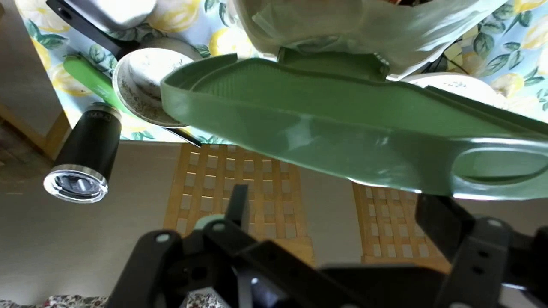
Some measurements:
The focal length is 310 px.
At its longest, the black tumbler @ x=90, y=145 measures roughly 188 millimeters.
The image puts the small pan @ x=141, y=81 at a depth of 580 millimeters.
